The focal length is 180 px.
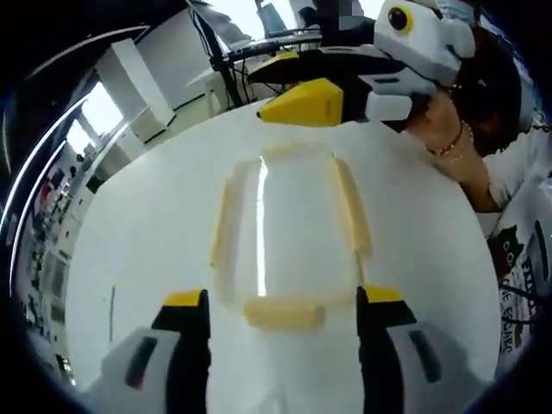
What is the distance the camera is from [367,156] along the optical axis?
8.34 inches

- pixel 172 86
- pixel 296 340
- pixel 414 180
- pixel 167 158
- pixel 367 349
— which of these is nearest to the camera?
pixel 367 349

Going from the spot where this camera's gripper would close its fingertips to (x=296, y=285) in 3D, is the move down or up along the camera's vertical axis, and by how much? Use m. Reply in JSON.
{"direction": "down", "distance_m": 0.020}

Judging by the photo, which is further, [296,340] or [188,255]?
[188,255]

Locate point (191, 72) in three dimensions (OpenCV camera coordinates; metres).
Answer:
(-2.096, -3.150, 3.054)

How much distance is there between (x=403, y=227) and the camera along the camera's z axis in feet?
0.493

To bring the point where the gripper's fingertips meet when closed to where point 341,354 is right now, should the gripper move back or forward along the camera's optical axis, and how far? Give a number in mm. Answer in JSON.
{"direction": "back", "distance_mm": 19}

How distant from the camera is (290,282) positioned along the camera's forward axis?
154 millimetres

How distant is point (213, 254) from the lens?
19.2 centimetres

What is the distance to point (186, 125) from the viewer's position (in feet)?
8.858

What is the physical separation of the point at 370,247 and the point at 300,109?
0.134 metres

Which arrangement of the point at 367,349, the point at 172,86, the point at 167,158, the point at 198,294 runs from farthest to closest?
the point at 172,86 > the point at 167,158 > the point at 198,294 > the point at 367,349

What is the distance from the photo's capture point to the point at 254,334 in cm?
13.3

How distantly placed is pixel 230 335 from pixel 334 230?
0.144 metres

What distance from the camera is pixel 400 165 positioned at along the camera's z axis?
7.52 inches

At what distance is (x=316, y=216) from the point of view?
0.184 meters

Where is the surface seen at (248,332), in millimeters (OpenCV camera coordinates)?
(-29, 115, 135)

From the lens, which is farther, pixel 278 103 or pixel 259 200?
pixel 259 200

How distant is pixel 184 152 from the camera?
0.364m

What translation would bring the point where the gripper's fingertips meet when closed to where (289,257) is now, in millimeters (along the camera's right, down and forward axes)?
(11, -2, 44)

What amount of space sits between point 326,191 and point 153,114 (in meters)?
4.189

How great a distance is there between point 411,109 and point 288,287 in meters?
0.166

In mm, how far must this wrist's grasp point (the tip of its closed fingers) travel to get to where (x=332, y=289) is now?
54

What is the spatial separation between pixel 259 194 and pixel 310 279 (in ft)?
0.390

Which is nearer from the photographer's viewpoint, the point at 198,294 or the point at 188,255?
the point at 198,294

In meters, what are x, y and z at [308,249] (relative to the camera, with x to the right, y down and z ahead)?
(0.026, 0.041, 0.167)

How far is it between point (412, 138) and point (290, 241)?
24.0 centimetres
